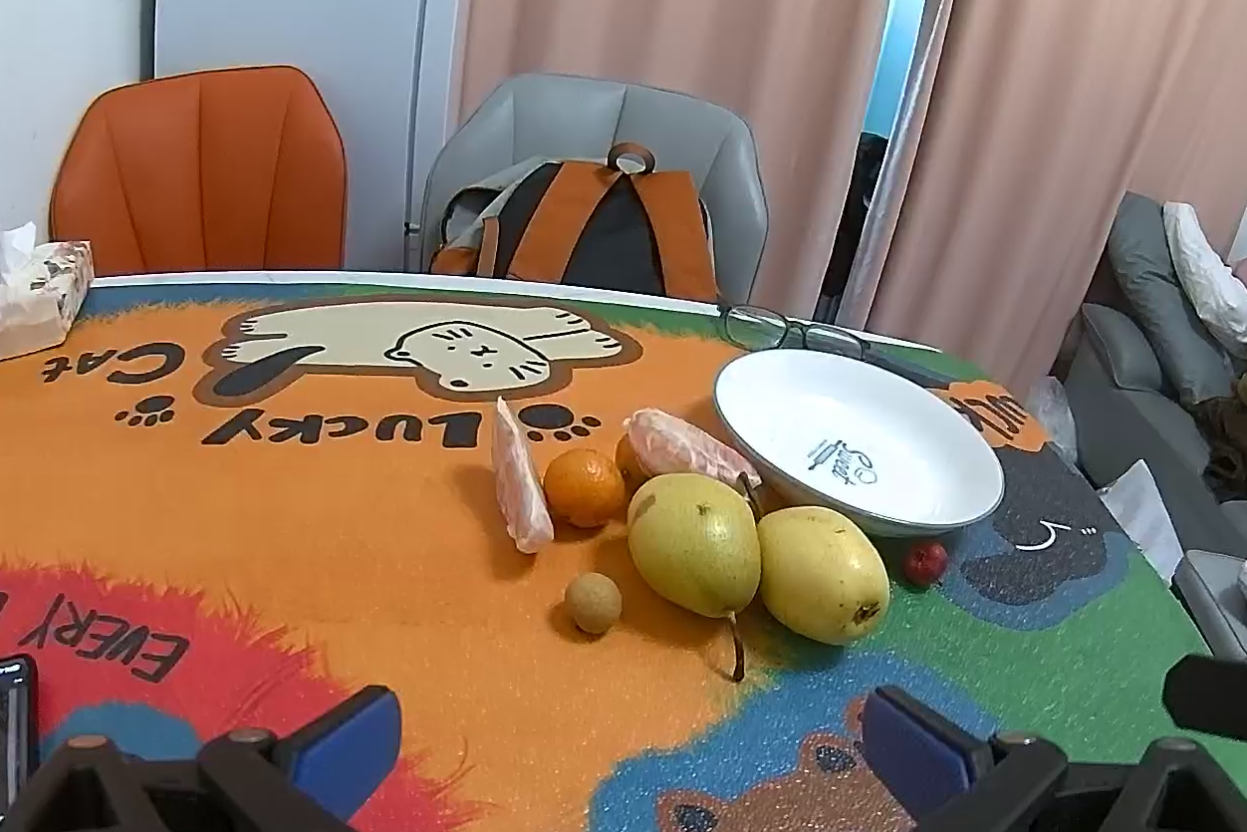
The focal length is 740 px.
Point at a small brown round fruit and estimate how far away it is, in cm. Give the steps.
Position in the image: (594, 601)
Edges: (571, 580), (614, 623)
Span in pixels = sqrt((614 - 571)^2 + (623 - 580)^2) = 61 px
Real span: about 2.8 cm
Distance = focal length * real span / span in pixels = 740 * 2.8 / 61 = 34.0 cm
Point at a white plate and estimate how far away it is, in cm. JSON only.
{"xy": [843, 434], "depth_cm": 52.3}
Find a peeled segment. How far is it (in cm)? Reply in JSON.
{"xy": [522, 506], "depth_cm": 36.3}
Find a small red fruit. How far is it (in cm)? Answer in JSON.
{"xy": [926, 560], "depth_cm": 40.4}
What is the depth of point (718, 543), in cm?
33.6
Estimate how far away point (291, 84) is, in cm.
91.9
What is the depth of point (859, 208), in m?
1.767
